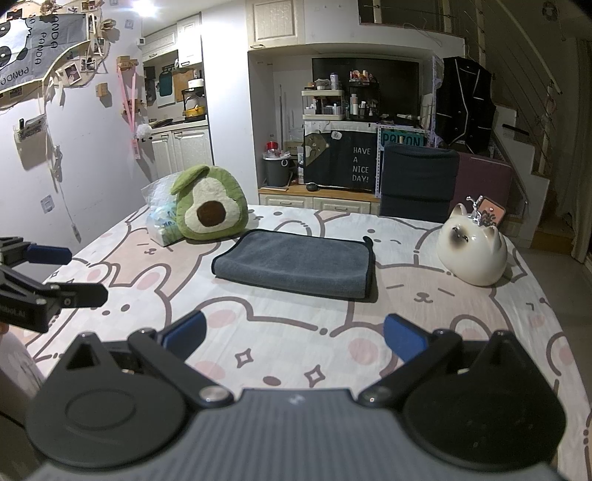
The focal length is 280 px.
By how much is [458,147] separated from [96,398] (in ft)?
7.367

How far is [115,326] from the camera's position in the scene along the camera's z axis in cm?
41.1

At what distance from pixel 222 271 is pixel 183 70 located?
2.711 metres

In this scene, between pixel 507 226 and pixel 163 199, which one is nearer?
pixel 163 199

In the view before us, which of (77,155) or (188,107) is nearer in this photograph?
(77,155)

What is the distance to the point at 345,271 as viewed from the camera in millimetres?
512

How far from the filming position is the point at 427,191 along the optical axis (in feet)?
4.041

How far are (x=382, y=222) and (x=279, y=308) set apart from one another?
401 mm

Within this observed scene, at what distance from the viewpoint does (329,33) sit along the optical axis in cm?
154.8

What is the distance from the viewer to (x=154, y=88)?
8.603 ft

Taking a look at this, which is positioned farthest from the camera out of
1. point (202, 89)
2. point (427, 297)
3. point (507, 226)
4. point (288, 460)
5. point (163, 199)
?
point (202, 89)

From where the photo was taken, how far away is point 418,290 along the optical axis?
1.556ft

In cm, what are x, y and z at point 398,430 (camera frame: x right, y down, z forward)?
(2.0, 3.6, 4.4)

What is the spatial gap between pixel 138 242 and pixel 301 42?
6.204ft

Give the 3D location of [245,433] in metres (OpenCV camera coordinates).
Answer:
(-0.010, 0.035, 0.045)

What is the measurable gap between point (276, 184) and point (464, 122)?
170.8 centimetres

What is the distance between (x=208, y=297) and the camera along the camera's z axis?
0.482 m

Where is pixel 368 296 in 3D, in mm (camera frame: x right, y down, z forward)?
(127, 79, 467)

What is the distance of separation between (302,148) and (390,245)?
6.563 feet

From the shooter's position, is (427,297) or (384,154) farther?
(384,154)

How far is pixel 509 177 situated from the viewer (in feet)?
4.953

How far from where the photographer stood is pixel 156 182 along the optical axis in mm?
633

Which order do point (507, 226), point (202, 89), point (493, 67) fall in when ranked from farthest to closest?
point (202, 89) > point (507, 226) > point (493, 67)
